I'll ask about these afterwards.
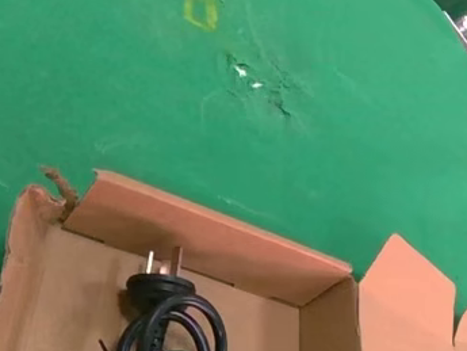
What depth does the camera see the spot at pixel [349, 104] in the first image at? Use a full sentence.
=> The spot at pixel [349, 104] in the first image appears at a camera distance of 52.8cm.
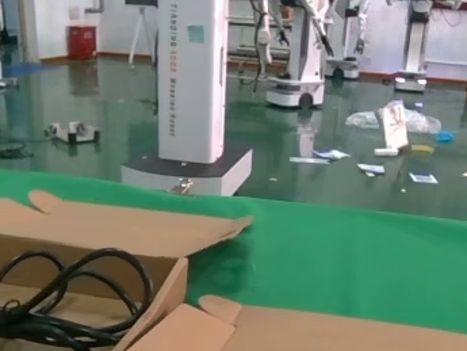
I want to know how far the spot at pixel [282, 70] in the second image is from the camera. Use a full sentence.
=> The distance between the lens and the spot at pixel [282, 70] in the second image is 563.9cm.
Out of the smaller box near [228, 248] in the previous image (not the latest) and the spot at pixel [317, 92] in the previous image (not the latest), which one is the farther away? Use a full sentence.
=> Of the smaller box near [228, 248] in the previous image (not the latest) and the spot at pixel [317, 92] in the previous image (not the latest), the one farther from the camera is the spot at pixel [317, 92] in the previous image (not the latest).
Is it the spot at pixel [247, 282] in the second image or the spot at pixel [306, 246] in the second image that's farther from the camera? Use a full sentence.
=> Depth comparison of the spot at pixel [247, 282] in the second image and the spot at pixel [306, 246] in the second image: the farther is the spot at pixel [306, 246] in the second image.
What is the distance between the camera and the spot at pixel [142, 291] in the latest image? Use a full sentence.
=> The z-distance from the camera to the spot at pixel [142, 291] in the latest image is 50.9cm.
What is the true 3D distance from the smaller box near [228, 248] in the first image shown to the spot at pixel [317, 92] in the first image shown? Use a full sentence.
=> The estimated distance from the spot at pixel [317, 92] in the first image shown to the smaller box near [228, 248] in the first image shown is 24.0cm.
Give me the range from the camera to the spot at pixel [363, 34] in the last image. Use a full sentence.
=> Relative to the camera, the spot at pixel [363, 34] in the last image sits at a depth of 649.9cm.
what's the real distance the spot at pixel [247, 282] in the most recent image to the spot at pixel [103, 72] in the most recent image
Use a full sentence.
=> The spot at pixel [247, 282] in the most recent image and the spot at pixel [103, 72] in the most recent image sit about 662.7cm from each other.
